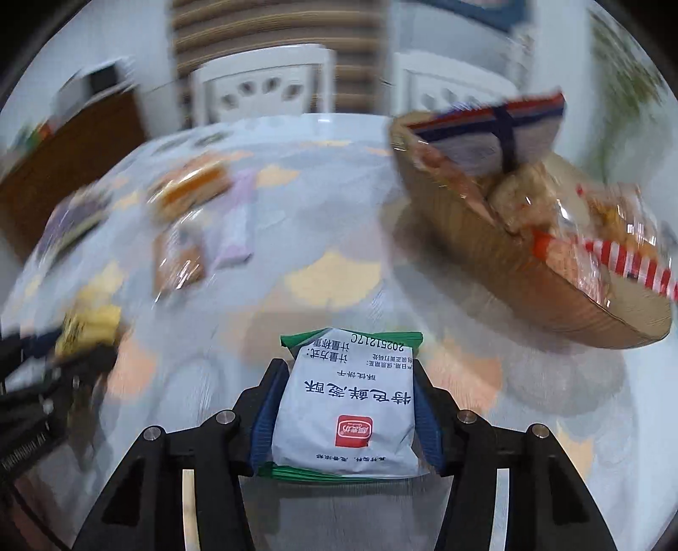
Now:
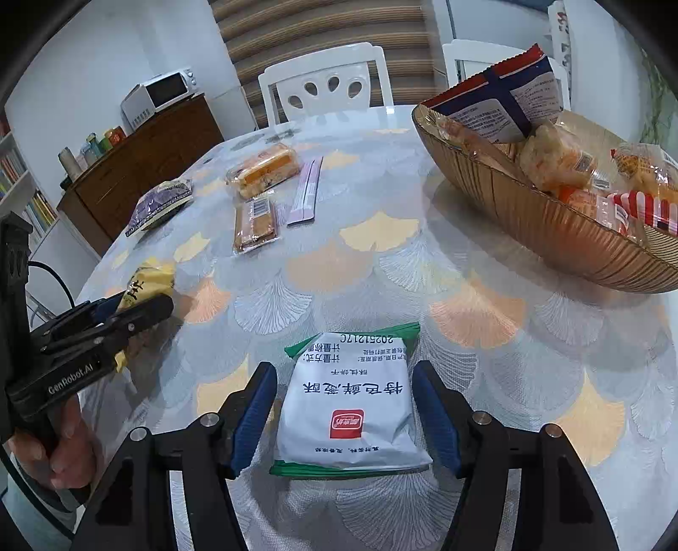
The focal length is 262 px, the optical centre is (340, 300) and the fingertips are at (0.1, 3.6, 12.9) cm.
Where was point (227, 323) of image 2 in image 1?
[160, 402]
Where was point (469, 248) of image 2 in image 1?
[439, 301]
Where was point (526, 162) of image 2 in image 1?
[502, 202]
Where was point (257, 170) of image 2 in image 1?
[183, 185]
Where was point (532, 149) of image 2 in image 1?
[512, 190]
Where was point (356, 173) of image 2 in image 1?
[297, 196]
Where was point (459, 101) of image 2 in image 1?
[450, 130]
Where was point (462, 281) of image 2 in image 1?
[435, 345]
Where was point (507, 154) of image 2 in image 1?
[481, 190]
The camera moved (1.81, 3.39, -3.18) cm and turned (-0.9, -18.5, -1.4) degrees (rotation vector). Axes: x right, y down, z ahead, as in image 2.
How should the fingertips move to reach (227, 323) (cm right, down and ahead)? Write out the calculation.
Match in image 1: (160, 402)
Lens distortion: too large to triangulate
Estimated depth ≈ 16.1 cm
Right of the camera ≈ -7.5 cm
Down from the camera ≈ 1.5 cm
Offset = (right, down, depth) − fingertips = (-7.5, 1.5, 16.1) − (0.1, 3.6, 12.9) = (-7.6, -2.1, 3.2) cm
Would the fingertips close on that exact spot? no
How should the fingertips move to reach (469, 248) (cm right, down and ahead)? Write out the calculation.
Match in image 1: (439, 301)
Lens distortion: too large to triangulate
Estimated depth ≈ 15.0 cm
Right of the camera ≈ 8.2 cm
Down from the camera ≈ -3.3 cm
Offset = (right, down, depth) − fingertips = (8.2, -3.3, 15.0) − (0.1, 3.6, 12.9) = (8.1, -6.9, 2.1) cm
Would the fingertips close on that exact spot? no
